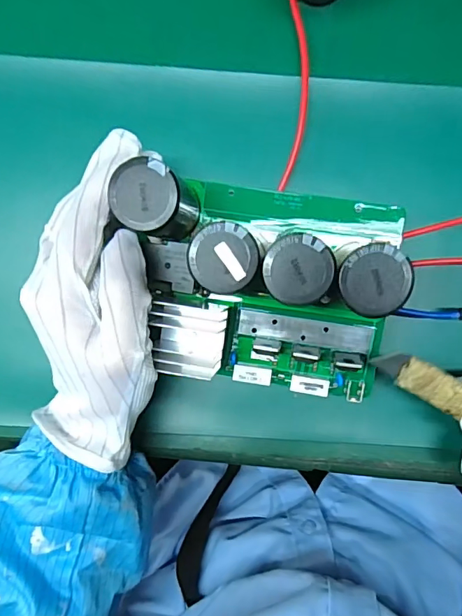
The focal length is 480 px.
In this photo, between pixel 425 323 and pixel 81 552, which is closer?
pixel 81 552

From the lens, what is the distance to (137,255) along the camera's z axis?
0.785 feet

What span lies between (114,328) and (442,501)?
1.107 ft

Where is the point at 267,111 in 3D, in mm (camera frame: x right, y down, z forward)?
(22, -116, 301)

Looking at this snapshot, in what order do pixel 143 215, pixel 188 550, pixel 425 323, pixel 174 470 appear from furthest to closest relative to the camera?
pixel 174 470 > pixel 188 550 > pixel 425 323 > pixel 143 215

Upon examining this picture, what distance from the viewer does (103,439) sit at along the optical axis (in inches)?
9.82

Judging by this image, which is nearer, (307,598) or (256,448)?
(307,598)

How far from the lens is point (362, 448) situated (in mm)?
300

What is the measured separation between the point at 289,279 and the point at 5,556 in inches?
8.82

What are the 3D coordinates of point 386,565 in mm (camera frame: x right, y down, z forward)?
(121, 199, 344)

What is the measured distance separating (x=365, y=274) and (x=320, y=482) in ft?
0.83

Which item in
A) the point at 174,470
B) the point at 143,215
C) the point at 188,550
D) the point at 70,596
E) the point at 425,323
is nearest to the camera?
the point at 143,215

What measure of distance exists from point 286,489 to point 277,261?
10.32 inches

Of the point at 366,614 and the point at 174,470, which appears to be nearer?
the point at 366,614

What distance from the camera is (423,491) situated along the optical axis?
1.331 ft

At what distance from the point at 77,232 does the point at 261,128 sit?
0.14 meters

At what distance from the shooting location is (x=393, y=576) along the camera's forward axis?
0.34 metres

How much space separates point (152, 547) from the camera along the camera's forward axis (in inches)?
16.31

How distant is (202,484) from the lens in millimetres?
428

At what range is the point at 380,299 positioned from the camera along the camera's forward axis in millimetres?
220

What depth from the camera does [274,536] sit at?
353 mm

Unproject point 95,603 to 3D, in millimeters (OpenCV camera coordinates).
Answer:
(-81, 177, 268)

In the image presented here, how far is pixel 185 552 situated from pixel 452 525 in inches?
9.11
